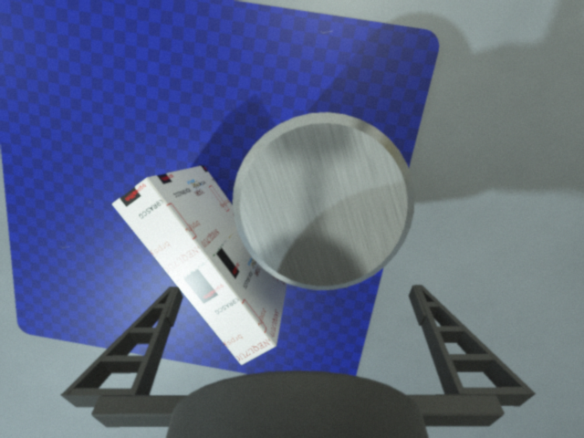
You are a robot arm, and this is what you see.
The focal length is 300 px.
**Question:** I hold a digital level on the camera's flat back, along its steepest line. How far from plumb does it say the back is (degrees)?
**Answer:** 75

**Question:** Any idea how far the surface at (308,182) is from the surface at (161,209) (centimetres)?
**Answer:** 8.2

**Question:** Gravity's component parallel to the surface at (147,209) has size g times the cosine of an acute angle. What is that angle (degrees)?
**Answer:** 90

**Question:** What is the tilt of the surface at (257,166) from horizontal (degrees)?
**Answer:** 1

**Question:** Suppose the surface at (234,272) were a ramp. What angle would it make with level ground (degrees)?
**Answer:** 90

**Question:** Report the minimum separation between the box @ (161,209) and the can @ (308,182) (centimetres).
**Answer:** 3.0

